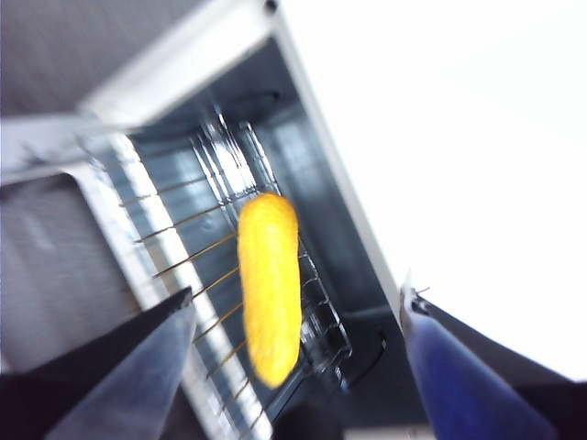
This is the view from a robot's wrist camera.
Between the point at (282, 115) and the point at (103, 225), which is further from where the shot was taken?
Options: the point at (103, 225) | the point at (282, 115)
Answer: the point at (282, 115)
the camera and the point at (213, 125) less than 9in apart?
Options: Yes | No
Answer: No
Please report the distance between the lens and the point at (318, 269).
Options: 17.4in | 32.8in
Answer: 17.4in
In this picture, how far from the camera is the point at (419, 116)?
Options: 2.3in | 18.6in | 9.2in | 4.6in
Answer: 9.2in
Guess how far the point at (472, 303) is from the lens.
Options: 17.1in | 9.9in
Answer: 9.9in
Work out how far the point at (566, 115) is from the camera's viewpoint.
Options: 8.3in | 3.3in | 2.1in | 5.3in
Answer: 8.3in
